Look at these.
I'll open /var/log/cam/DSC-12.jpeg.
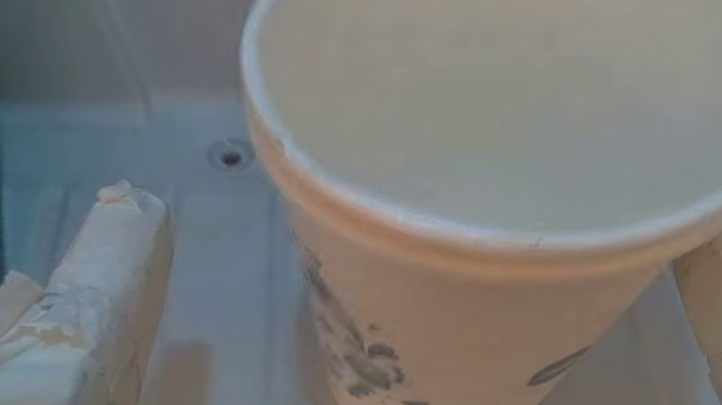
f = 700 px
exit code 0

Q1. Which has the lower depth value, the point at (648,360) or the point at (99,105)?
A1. The point at (648,360)

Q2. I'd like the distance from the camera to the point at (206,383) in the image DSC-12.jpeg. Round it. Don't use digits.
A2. Twenty-four centimetres

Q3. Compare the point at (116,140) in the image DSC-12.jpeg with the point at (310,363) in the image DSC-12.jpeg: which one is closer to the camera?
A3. The point at (310,363) in the image DSC-12.jpeg

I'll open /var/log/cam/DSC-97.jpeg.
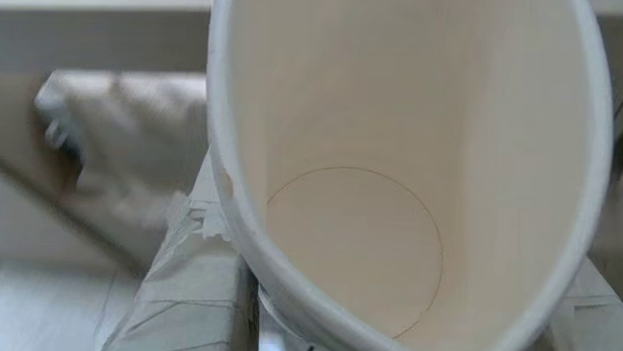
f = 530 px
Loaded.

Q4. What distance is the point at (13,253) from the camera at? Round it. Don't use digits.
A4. One hundred thirty centimetres

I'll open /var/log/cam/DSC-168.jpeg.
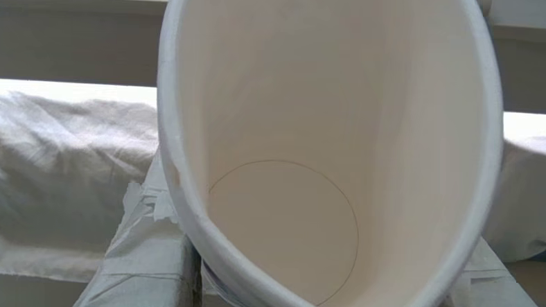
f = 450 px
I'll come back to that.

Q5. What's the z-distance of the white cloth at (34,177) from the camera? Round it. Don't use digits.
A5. Seventy-six centimetres

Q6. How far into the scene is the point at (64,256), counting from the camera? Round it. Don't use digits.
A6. Seventy-eight centimetres

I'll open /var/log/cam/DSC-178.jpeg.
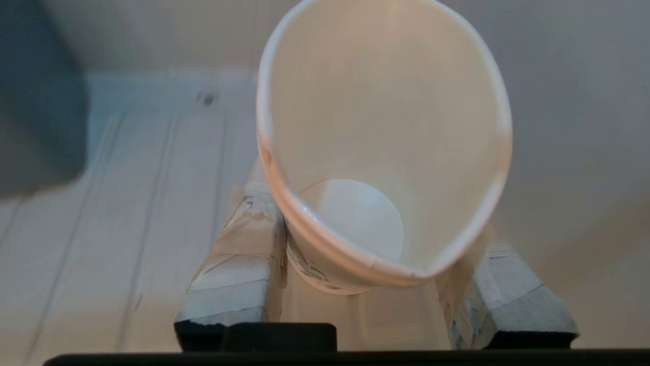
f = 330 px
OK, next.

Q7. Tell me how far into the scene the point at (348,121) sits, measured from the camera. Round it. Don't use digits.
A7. Fifteen centimetres

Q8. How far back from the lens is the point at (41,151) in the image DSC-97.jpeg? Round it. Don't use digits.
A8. Ninety centimetres

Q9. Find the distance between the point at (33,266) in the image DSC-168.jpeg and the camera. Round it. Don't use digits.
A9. Seventy-seven centimetres

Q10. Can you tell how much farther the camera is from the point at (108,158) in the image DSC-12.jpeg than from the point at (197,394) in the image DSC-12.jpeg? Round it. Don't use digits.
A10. Six centimetres

